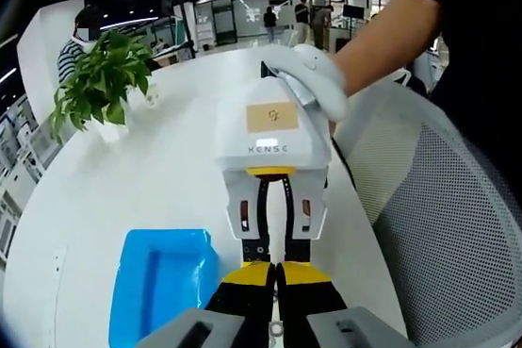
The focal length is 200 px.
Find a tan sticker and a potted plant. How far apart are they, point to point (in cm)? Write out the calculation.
Tan sticker: pixel (275, 115), depth ≈ 9.5 cm
Potted plant: pixel (126, 68), depth ≈ 36.9 cm
Gap across the image ≈ 46.9 cm
Depth gap = 36.9 − 9.5 = 27.4 cm
Total distance = √(gap across the image² + depth gap²) = √(46.9² + 27.4²) = 54.3 cm
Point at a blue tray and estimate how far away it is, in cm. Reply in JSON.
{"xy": [167, 275], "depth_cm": 21.0}
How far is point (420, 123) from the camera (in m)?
0.226
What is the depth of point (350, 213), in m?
0.268
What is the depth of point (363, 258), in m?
0.217
